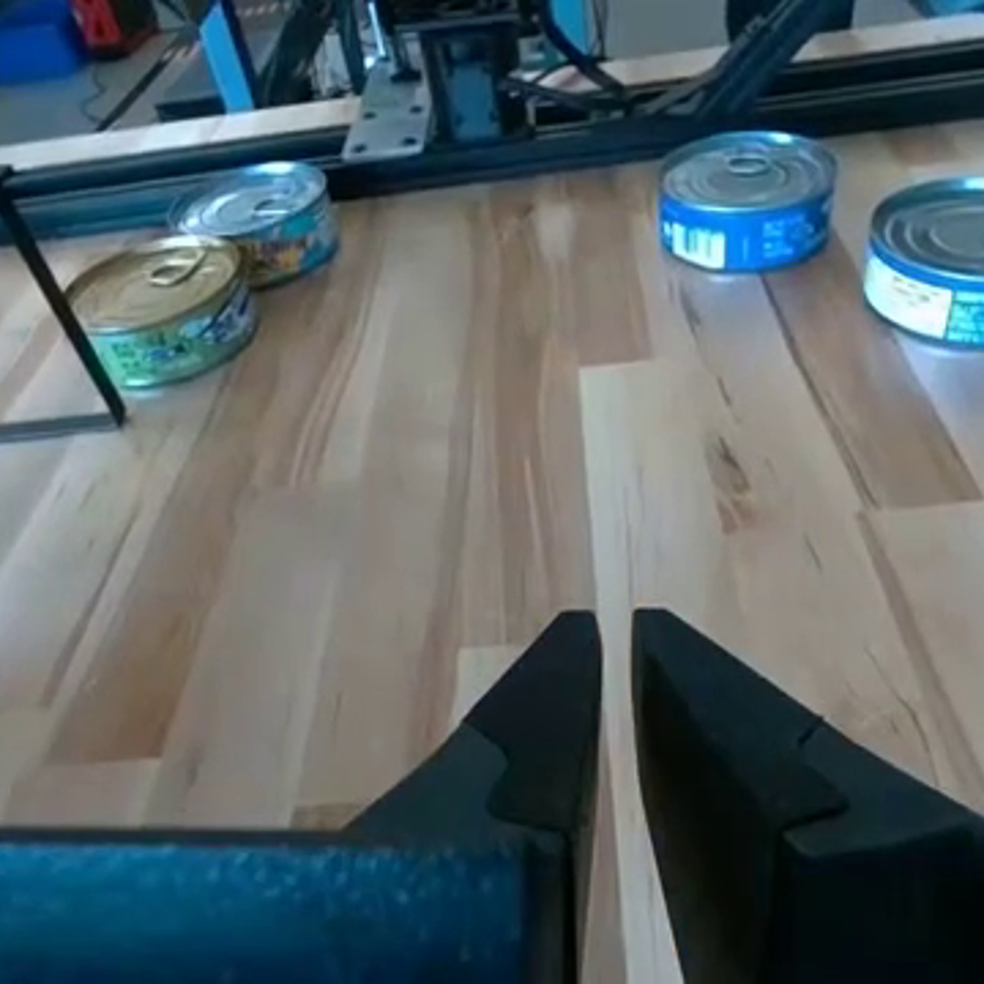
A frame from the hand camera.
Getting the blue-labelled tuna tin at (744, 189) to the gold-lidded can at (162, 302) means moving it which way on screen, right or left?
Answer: left
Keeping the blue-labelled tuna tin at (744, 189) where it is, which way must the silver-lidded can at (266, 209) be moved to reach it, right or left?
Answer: right
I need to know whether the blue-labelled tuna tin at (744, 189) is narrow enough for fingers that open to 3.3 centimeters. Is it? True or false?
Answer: false
